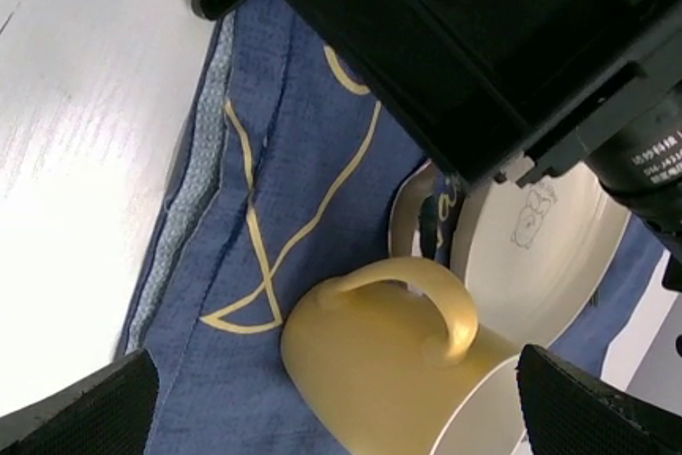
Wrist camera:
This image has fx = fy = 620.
Say whether the arm needs to shift left or right to align with the dark blue cloth at 236,447. left
Is the yellow mug at 401,372 less than 12 cm from the gripper's fingertips? Return a boolean. True
Along the line the hand is pointing, how far ahead of the fingertips does the dark blue cloth at 236,447 lie? I need it in cm. Number only. 4.5
